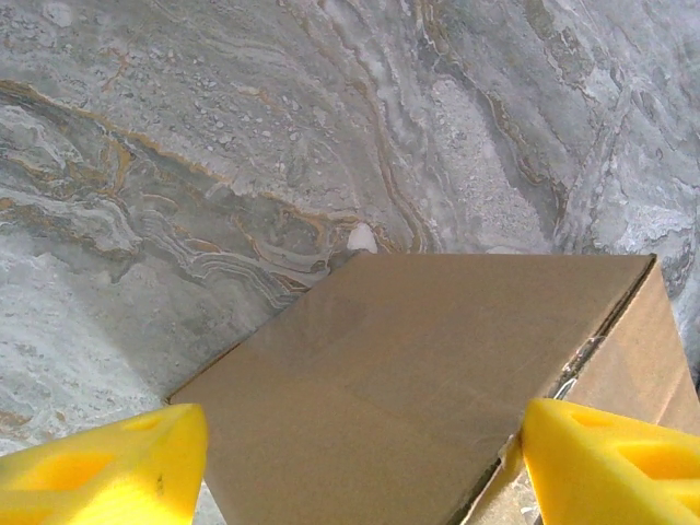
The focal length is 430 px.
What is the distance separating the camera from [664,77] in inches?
17.49

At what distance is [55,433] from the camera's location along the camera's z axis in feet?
0.61

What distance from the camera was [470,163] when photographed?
307 mm

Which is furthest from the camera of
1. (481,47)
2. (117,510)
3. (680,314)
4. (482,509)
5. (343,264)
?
(680,314)

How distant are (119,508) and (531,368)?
91mm

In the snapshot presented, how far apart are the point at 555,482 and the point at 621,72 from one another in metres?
0.45

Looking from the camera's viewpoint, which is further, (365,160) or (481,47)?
(481,47)

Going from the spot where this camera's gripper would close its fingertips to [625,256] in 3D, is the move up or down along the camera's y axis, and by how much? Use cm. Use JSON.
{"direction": "up", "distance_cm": 3.7}

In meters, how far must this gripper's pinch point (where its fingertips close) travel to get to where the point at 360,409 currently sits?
0.03

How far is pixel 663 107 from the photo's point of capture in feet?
1.46

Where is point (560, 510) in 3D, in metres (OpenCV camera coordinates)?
(0.037, 0.045, 0.077)

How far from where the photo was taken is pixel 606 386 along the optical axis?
107 mm

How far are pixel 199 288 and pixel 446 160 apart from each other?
0.18 m

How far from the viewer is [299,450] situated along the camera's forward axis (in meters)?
0.12

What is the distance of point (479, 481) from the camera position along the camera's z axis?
0.09 metres

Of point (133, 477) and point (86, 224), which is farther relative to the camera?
point (86, 224)

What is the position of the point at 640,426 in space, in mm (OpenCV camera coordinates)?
(49, 28, 73)

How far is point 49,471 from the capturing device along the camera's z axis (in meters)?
0.07

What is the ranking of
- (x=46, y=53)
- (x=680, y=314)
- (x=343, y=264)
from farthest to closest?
(x=680, y=314), (x=343, y=264), (x=46, y=53)

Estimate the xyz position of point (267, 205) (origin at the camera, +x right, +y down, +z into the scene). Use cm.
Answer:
(-4.7, -3.1, 23.1)

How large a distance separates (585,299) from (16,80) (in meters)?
0.23

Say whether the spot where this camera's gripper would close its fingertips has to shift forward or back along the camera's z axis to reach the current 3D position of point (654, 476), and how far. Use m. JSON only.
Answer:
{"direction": "back", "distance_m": 0.024}

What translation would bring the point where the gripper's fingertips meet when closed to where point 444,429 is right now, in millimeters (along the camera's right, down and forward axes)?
(20, 4, 9)

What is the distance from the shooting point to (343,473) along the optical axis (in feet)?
0.33

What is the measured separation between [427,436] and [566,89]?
14.13 inches

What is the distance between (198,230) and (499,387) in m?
0.16
